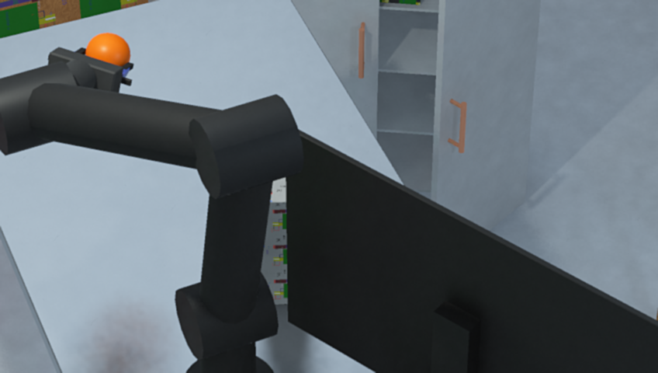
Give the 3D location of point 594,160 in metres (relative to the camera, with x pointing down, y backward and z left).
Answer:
(-0.053, -4.853, -0.542)

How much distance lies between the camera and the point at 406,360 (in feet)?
10.190

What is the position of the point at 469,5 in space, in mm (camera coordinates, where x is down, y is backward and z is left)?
(-321, -4209, -248)

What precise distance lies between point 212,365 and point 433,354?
312 mm

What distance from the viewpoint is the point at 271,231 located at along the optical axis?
10.706ft

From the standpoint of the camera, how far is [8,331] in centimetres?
449.9

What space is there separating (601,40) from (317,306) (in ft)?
6.920

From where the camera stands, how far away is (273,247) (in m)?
3.284

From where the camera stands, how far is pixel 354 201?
2988 millimetres

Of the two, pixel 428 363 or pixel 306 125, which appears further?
pixel 306 125

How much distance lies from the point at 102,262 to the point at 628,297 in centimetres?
146.1

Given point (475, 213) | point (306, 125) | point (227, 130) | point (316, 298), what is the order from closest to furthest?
point (227, 130)
point (316, 298)
point (306, 125)
point (475, 213)

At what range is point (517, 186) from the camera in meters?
4.703

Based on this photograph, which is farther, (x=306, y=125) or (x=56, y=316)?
(x=306, y=125)

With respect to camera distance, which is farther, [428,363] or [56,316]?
[56,316]

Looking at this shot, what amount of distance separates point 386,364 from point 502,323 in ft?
0.855

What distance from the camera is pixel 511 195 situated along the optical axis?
4700mm

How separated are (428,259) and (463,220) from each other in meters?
0.104

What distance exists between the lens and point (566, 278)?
110.38 inches

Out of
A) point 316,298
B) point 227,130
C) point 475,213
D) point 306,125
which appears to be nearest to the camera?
point 227,130

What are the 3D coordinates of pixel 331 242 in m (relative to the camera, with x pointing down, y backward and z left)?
(0.072, -3.069, -0.004)

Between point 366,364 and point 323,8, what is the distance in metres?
1.418

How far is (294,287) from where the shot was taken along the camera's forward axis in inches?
125.23
